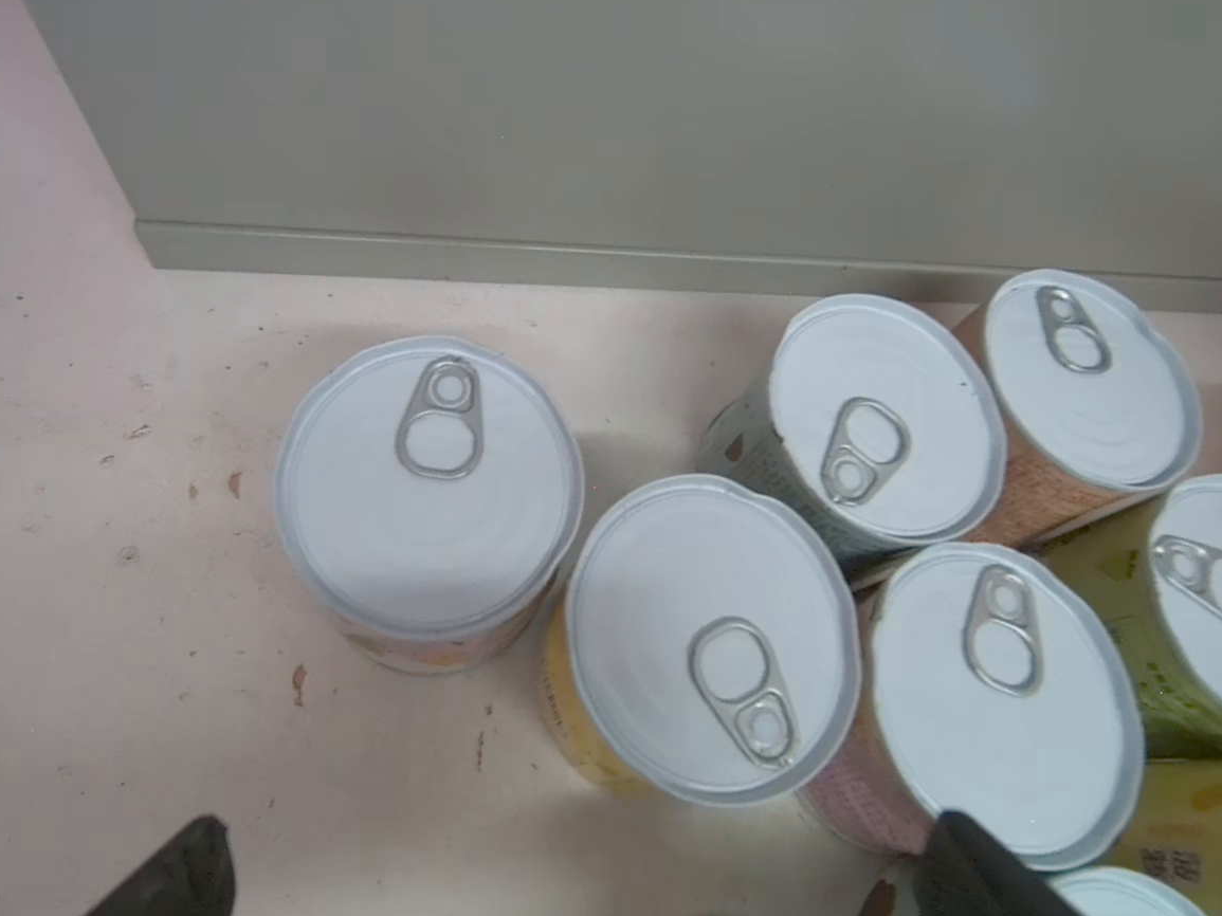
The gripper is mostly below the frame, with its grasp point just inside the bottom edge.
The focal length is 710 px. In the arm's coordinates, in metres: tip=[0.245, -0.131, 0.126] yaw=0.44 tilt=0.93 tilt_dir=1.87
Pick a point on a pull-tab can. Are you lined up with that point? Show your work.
Pull-tab can: at (1095, 387)
Going straight down, the gripper lands at: (482, 847)
Offset right in the image ≈ 0.184 m
Offset up in the image ≈ 0.120 m
Image right, in the arm's axes = (cos(yaw), sin(yaw)) = (cos(0.44), sin(0.44)) = (0.905, 0.426)
Image up, in the arm's axes = (-sin(yaw), cos(yaw)) = (-0.426, 0.905)
Move = offset right × image right + offset up × image up = 0.184 × (0.905, 0.426) + 0.120 × (-0.426, 0.905) = (0.115, 0.187) m
Goal = tip + move = (0.245, -0.131) + (0.115, 0.187) = (0.360, 0.056) m
Length of the move = √(0.115² + 0.187²) = 0.220 m
Lined up (within 0.02 m)? 0.220 ≥ 0.02, so no
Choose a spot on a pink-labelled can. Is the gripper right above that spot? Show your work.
Pink-labelled can: at (997, 727)
Going straight down, the gripper lands at: (482, 847)
Offset right in the image ≈ 0.123 m
Offset up in the image ≈ 0.025 m
Image right, in the arm's axes = (cos(yaw), sin(yaw)) = (cos(0.44), sin(0.44)) = (0.905, 0.426)
Image up, in the arm's axes = (-sin(yaw), cos(yaw)) = (-0.426, 0.905)
Move = offset right × image right + offset up × image up = 0.123 × (0.905, 0.426) + 0.025 × (-0.426, 0.905) = (0.101, 0.075) m
Goal = tip + move = (0.245, -0.131) + (0.101, 0.075) = (0.346, -0.056) m
Length of the move = √(0.101² + 0.075²) = 0.126 m
Lined up (within 0.02 m)? 0.126 ≥ 0.02, so no
